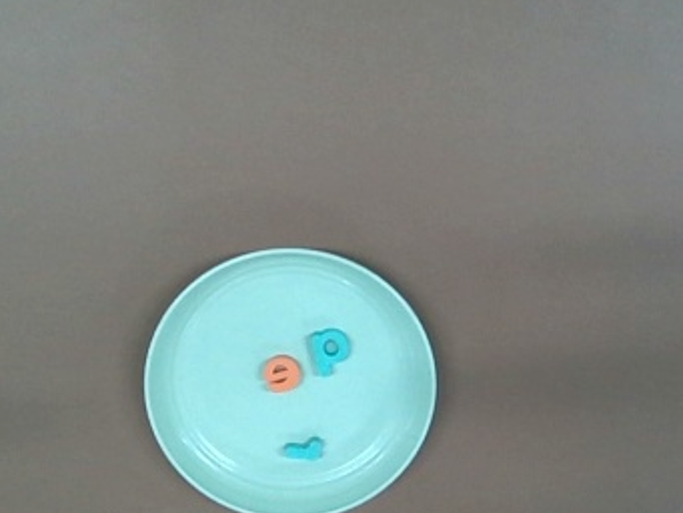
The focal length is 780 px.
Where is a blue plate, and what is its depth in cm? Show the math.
Position in the image: (291, 365)
Endpoints: (145, 384), (435, 384)
Apparent span = 435 - 145 = 290 px
Real span ~ 19.8 cm
Distance = focal length * real span / apparent span = 780 * 19.8 / 290 = 53.3 cm
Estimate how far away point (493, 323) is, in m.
0.547
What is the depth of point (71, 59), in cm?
48.6
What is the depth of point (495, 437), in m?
0.572
